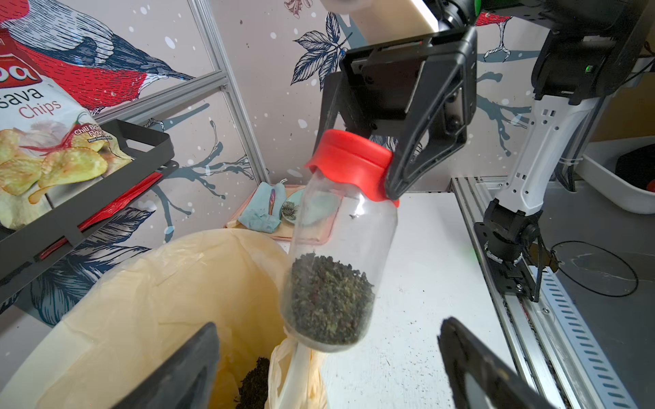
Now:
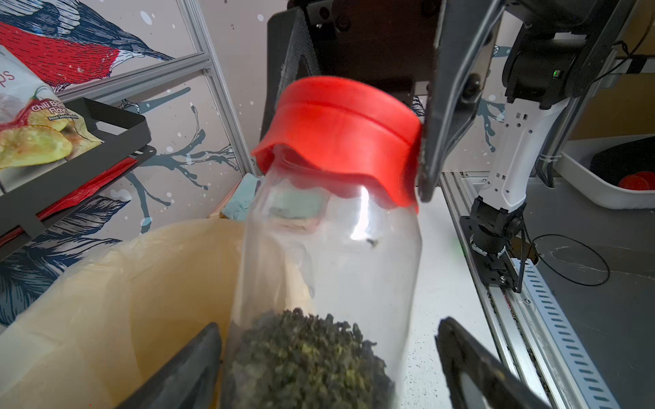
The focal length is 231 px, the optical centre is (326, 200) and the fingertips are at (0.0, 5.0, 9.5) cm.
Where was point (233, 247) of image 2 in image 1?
[248, 254]
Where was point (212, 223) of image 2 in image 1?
[228, 232]
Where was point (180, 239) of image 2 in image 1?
[200, 247]
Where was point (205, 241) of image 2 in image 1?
[222, 249]
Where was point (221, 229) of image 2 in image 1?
[237, 237]
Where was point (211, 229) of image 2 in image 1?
[228, 238]
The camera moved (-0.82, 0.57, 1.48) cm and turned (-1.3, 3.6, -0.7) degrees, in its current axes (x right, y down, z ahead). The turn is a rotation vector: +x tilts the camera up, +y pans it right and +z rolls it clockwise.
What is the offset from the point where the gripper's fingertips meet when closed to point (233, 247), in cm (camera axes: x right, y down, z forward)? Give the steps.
In image 1: (248, 254)
Lens distortion: small
Without the rotation = (248, 254) rotated by (1.3, -3.6, 0.7) degrees = (231, 249)
Parallax in x = 231 − 233 = -2 px, too small to triangulate
Estimated depth ≈ 29.5 cm
Right of the camera ≈ -11.9 cm
Down from the camera ≈ 5.7 cm
From the fingertips = (right, down, depth) − fingertips = (-11.9, 5.7, 29.5) − (0.0, 5.0, 9.5) = (-11.9, 0.7, 20.0) cm
Between the fingers? no
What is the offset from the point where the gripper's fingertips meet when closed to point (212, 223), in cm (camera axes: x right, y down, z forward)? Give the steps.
In image 1: (228, 232)
Lens distortion: small
Without the rotation = (228, 232) rotated by (1.3, -3.6, 0.7) degrees = (210, 226)
Parallax in y = 226 − 223 = 3 px, too small to triangulate
Estimated depth ≈ 28.3 cm
Right of the camera = (x − centre x) × depth / focal length = (212 − 326) × 28.3 / 231 = -14.0 cm
Down from the camera = (y − centre y) × depth / focal length = (223 − 200) × 28.3 / 231 = 2.8 cm
From the fingertips = (right, down, depth) − fingertips = (-14.0, 2.8, 28.3) − (0.0, 5.0, 9.5) = (-14.0, -2.2, 18.8) cm
Between the fingers? no
